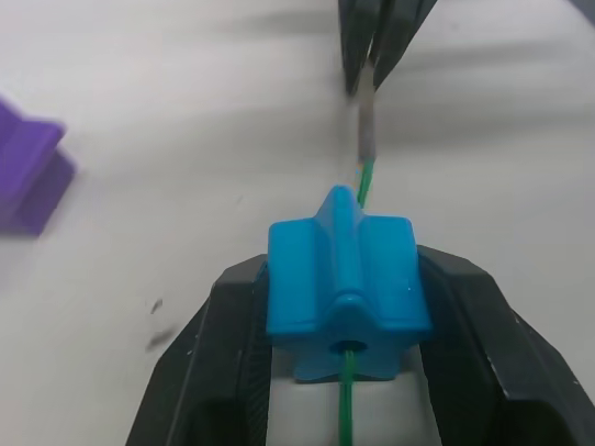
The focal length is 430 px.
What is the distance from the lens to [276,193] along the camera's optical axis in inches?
5.17

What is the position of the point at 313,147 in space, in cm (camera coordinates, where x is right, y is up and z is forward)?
(0.5, 2.5, 14.2)

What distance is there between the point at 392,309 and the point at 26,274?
105 millimetres

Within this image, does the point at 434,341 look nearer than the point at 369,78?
Yes

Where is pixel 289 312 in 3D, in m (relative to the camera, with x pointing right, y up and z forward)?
(-0.002, -0.016, 0.080)

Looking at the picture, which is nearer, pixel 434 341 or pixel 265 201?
pixel 434 341

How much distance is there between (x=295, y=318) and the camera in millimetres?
79

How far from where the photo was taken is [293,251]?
0.090m

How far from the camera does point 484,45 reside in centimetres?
16.8

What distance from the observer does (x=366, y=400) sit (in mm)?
92

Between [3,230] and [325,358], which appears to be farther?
[3,230]

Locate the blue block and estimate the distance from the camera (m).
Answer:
(347,293), 0.072 m

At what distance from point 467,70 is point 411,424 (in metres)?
0.127

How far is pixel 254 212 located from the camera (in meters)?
0.128

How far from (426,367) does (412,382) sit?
0.042 feet

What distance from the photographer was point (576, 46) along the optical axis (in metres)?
0.165

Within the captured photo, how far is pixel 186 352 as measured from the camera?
0.067 metres

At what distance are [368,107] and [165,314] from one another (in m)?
0.094
